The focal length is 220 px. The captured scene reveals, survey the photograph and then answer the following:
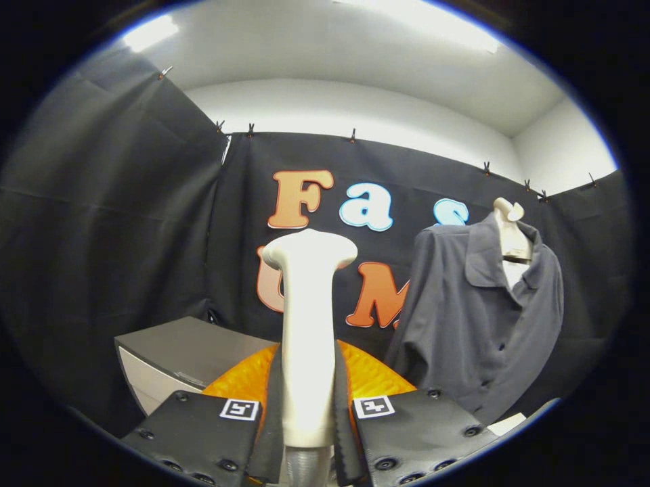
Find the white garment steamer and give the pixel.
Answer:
(309, 325)

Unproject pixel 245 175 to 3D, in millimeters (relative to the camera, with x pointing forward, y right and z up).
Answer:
(1128, -436, 441)

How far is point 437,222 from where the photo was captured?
3.156ft

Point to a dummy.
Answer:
(510, 233)

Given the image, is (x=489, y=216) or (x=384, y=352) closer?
(x=489, y=216)

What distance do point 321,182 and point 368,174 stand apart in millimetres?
248

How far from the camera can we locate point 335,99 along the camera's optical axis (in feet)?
4.471

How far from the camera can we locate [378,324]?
89.6cm

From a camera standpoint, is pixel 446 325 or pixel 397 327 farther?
pixel 397 327

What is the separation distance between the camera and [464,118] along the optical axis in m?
1.470

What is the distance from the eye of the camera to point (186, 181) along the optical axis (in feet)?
2.650

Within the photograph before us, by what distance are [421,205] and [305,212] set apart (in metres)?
0.565

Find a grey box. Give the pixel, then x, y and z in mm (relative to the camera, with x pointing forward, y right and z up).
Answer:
[185,358], at (342, -296, -283)

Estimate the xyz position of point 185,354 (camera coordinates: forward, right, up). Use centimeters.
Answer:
(35.9, -30.4, -28.2)

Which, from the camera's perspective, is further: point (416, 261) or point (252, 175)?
point (252, 175)

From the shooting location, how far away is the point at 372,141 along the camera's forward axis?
114.6cm

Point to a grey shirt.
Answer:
(483, 318)

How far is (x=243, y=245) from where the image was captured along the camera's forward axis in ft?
3.455

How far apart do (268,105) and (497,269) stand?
1770mm

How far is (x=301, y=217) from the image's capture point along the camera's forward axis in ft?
3.404

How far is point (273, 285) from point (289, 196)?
501 millimetres
